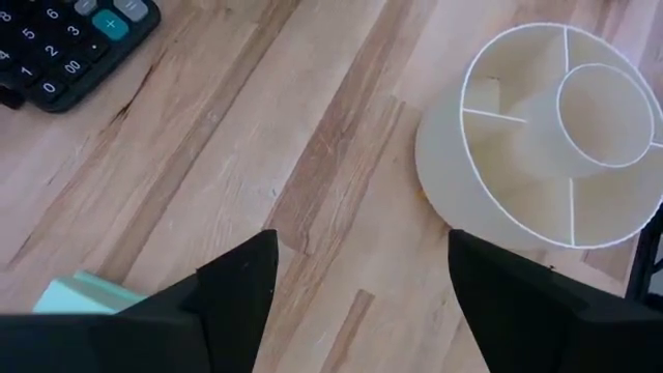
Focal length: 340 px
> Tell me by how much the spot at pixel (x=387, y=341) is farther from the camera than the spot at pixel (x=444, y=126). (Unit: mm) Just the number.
43
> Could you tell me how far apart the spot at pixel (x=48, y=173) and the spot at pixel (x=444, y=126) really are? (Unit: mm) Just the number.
283
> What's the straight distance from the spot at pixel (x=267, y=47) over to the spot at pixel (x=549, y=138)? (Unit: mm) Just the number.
226
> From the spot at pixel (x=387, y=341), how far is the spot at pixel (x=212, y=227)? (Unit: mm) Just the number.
162
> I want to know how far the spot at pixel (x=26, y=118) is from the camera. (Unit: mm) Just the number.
245
